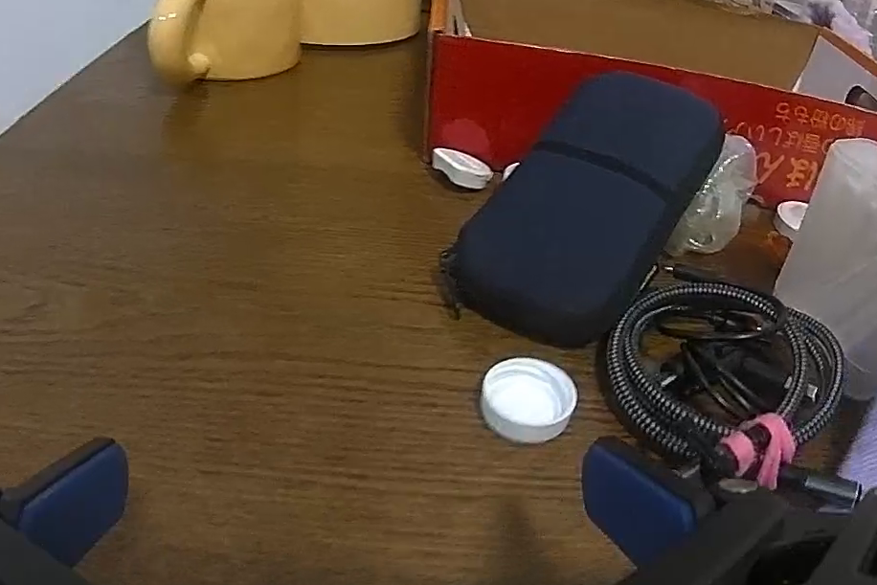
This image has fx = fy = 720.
Test: the white bottle cap near (528, 399) width greater than 1cm?
Answer:
yep
